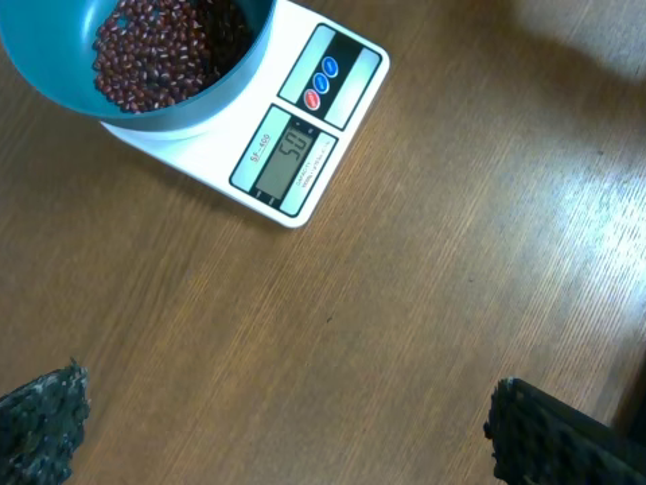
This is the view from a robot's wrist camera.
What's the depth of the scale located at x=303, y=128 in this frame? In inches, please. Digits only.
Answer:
12.5
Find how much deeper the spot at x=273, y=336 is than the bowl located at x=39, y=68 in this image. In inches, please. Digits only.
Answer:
2.4
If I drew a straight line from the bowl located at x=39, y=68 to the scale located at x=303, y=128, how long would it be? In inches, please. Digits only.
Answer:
6.7
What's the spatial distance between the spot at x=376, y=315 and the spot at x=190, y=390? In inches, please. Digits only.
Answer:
5.6
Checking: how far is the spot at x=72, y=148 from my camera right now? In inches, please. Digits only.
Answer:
13.1
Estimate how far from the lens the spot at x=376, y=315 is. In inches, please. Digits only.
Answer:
12.4
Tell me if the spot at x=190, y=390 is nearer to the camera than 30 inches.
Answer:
yep
